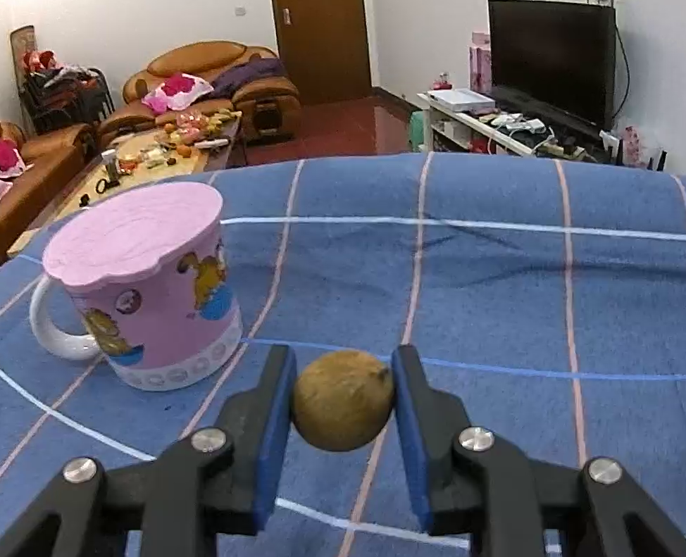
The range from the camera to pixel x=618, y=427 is 16.2 centimeters.
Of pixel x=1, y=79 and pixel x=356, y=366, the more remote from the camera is pixel x=1, y=79.
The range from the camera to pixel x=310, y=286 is 26.7 centimeters.
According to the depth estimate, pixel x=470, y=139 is 180.0 centimeters from the camera.
